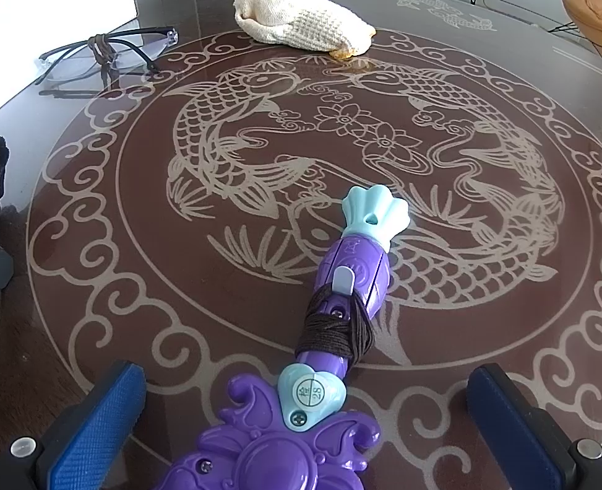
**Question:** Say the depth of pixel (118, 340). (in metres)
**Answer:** 0.120

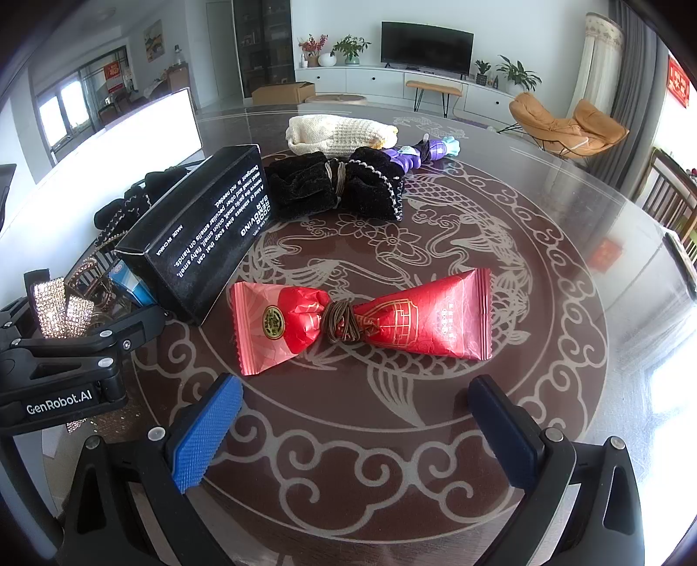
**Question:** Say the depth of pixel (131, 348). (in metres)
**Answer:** 0.096

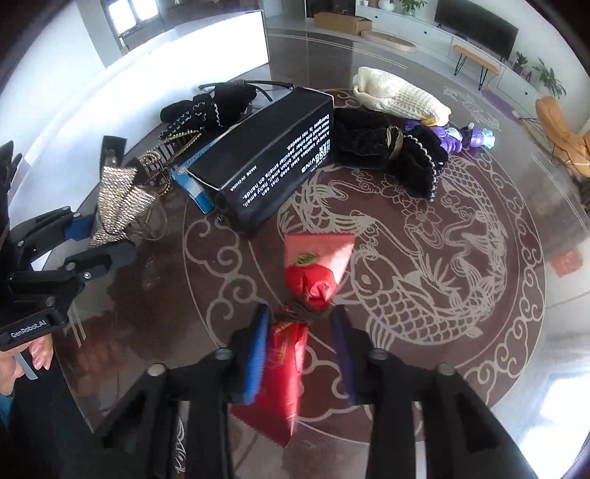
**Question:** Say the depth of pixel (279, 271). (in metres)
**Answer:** 0.140

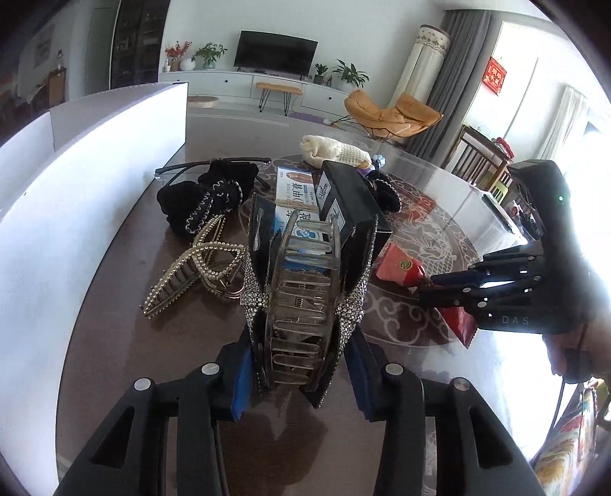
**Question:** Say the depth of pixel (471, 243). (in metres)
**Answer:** 0.320

